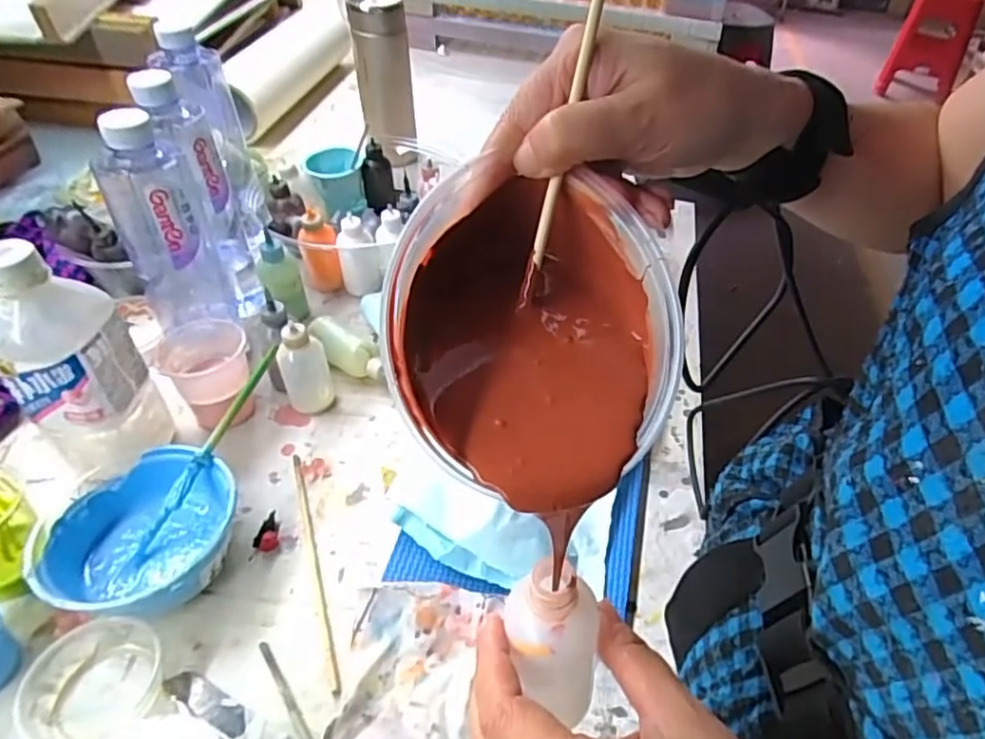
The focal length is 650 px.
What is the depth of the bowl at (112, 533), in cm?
43.5
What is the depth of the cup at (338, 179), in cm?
74.8
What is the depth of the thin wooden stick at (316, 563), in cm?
46.5
